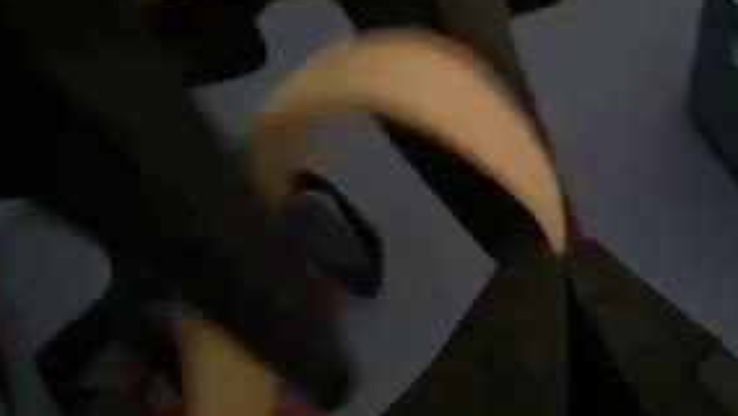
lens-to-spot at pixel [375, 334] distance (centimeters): 31.2
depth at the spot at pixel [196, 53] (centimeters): 17.7
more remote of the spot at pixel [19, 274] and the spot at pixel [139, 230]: spot at pixel [19, 274]
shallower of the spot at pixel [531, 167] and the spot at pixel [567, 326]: spot at pixel [567, 326]
